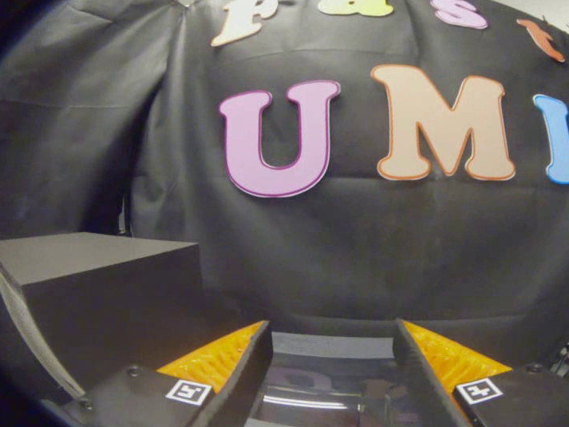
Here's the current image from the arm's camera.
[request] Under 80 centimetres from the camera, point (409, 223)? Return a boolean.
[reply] true
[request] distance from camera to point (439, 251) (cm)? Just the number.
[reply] 47.4
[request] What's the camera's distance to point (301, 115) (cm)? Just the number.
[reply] 52.6
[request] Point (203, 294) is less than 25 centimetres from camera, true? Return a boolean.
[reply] false
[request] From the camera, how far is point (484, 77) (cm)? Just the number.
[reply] 40.1
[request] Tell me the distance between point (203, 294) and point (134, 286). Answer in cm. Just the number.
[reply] 16.8
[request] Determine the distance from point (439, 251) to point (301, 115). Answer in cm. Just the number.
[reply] 44.7
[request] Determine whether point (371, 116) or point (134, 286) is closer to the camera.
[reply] point (134, 286)
